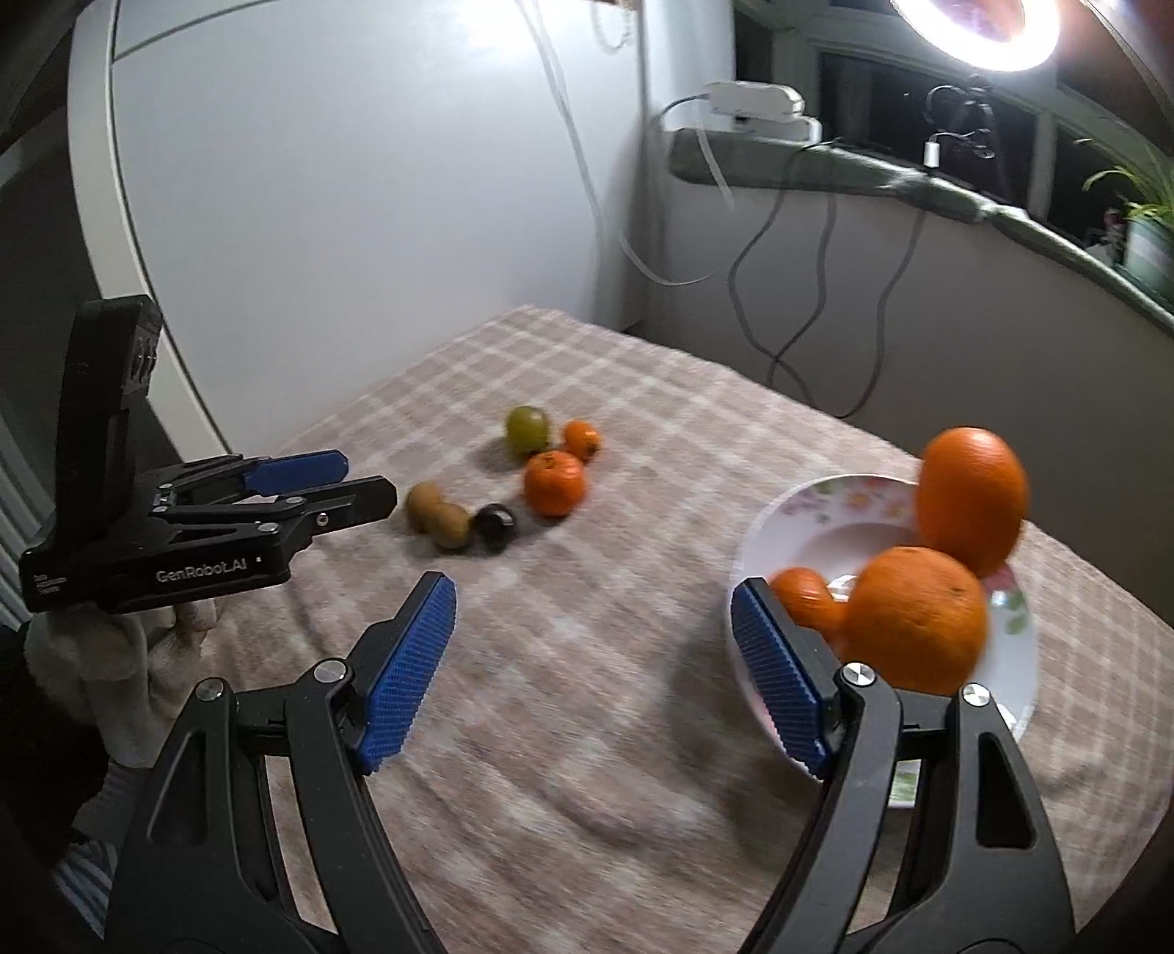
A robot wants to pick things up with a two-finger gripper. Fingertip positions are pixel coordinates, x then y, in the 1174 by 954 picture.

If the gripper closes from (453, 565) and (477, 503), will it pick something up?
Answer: Yes

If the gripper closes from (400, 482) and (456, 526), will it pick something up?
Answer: No

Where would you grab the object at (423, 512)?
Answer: [[430, 558], [471, 504]]

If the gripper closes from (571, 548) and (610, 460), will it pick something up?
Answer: No

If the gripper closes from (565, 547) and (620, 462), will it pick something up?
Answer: No

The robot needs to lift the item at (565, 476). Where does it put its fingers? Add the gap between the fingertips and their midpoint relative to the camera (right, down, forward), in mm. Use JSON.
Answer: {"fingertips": [[499, 487], [610, 480]], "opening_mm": 68, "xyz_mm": [-21, 12, 271]}

